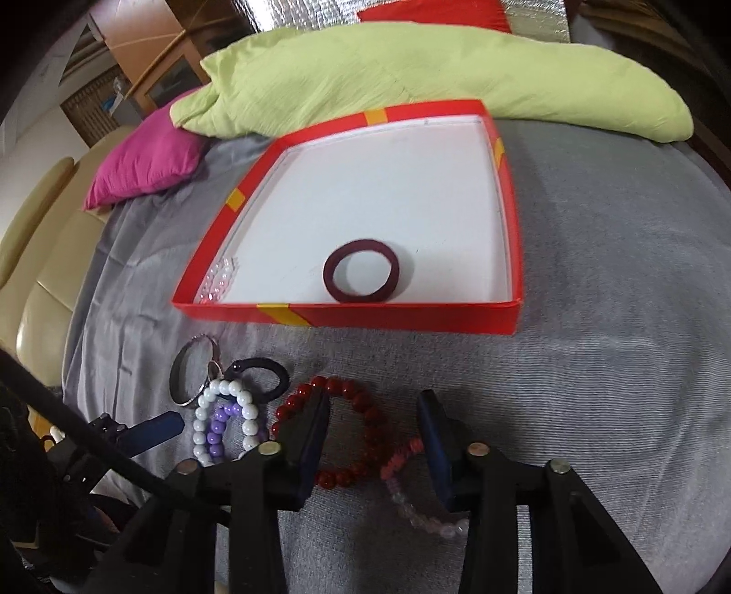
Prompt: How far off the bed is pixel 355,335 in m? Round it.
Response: 0.00 m

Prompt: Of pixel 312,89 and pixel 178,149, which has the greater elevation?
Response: Pixel 178,149

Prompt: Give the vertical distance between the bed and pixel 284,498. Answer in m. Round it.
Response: 0.07 m

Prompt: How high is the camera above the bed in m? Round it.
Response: 0.14 m

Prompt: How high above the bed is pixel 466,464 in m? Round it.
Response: 0.05 m

